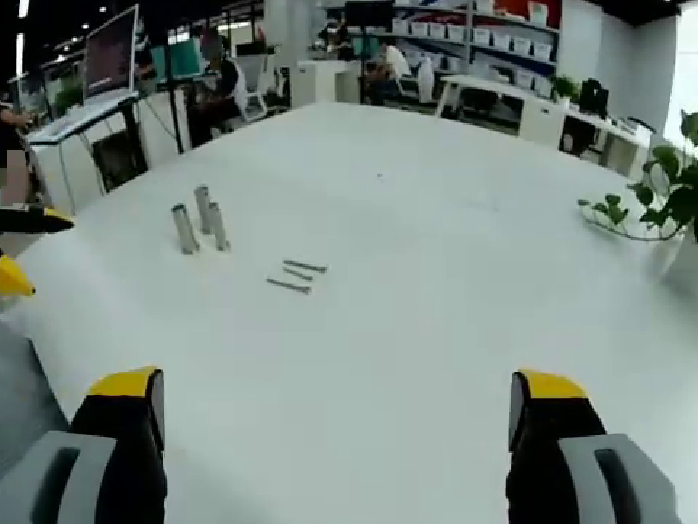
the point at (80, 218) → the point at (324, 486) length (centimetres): 60.1
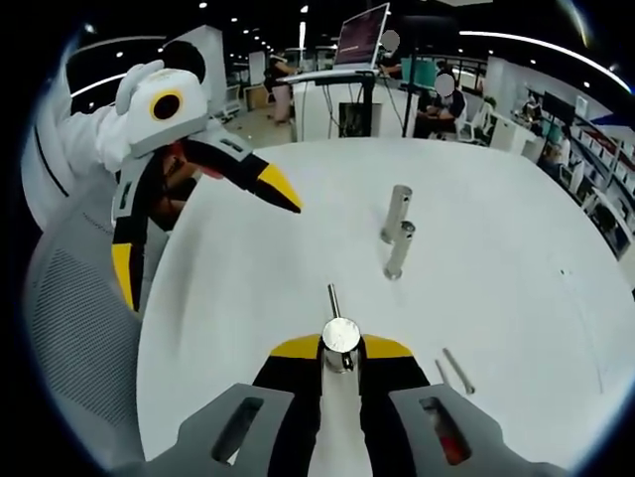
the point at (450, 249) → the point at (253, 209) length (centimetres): 26.2
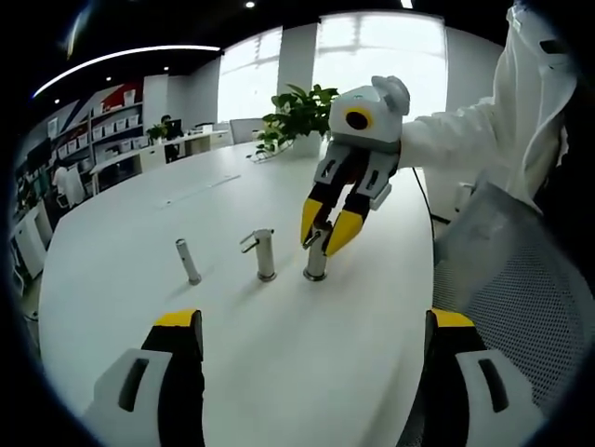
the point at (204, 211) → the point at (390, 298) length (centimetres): 38.7
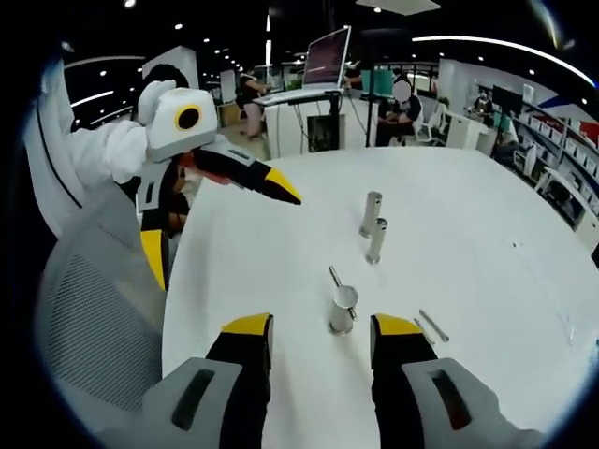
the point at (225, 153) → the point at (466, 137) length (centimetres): 345.0
